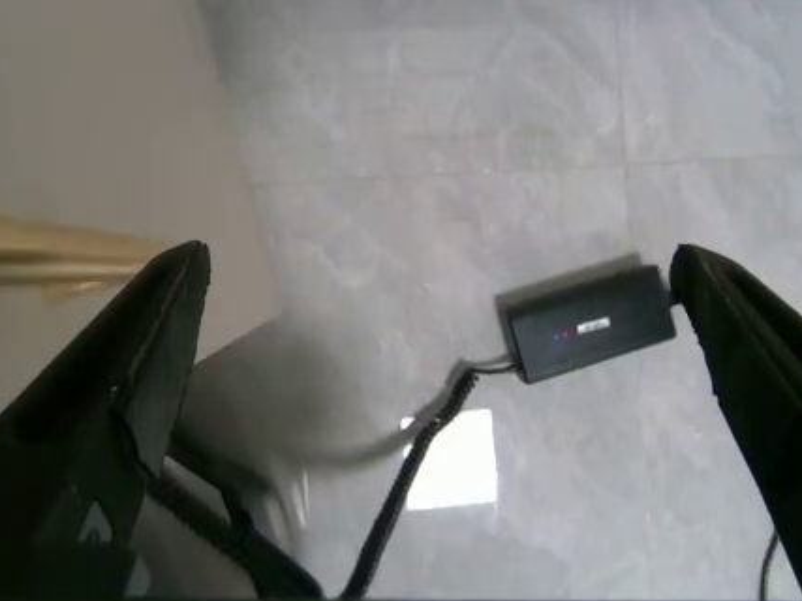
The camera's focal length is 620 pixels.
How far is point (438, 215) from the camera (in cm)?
79.0
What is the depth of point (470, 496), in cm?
79.5
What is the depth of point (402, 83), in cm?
78.4
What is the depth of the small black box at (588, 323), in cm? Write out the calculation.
Actual size: about 9.7 cm
Endpoints: (577, 285), (600, 360)
Size in pixels = sqrt((600 - 577)^2 + (360 - 285)^2) = 78 px
Distance = focal length * actual size / size in pixels = 620 * 9.7 / 78 = 77.1 cm
